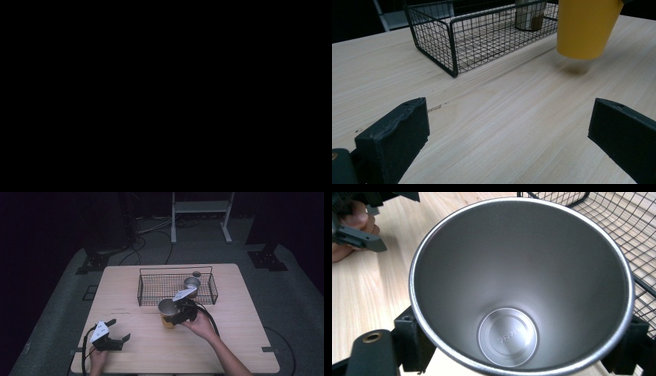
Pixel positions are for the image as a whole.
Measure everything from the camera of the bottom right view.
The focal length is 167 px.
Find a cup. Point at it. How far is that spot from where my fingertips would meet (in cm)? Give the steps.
Where the fingertips would meet: at (506, 293), depth ≈ 11.2 cm
Cup: at (523, 280), depth ≈ 11.2 cm
Forward = object depth - fingertip depth = 11.2 - 11.2 = 0.0 cm
Right of the fingertips ≈ 1.1 cm
Down from the fingertips ≈ -0.9 cm
Distance = sqrt(forward^2 + right^2 + down^2) = sqrt(0.0^2 + 1.1^2 + (-0.9)^2) = 1.4 cm
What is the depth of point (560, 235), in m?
0.076
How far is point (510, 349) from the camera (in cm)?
11.8
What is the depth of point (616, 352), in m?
0.064
